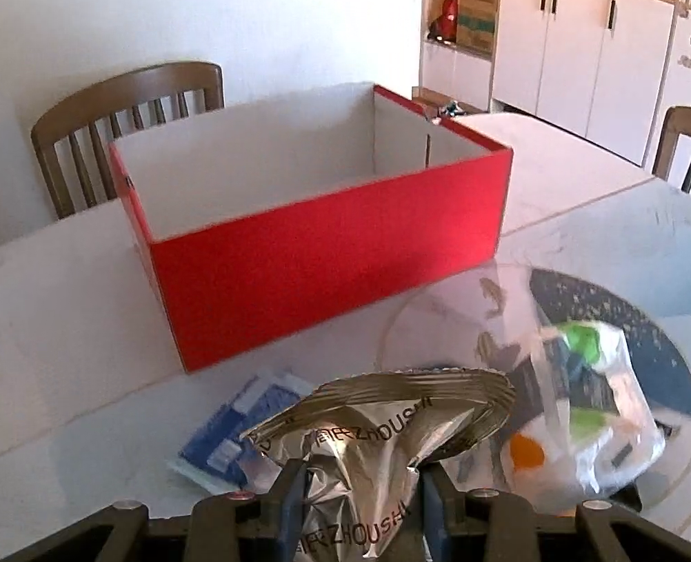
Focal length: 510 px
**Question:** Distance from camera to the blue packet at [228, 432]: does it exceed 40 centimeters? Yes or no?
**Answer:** no

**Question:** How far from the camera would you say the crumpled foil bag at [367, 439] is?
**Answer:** 14.2 centimeters

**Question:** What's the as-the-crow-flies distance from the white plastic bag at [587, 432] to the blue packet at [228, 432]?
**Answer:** 20.0 centimeters

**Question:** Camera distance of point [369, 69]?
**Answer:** 139.0 centimeters

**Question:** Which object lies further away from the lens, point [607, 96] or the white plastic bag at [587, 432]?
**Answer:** point [607, 96]

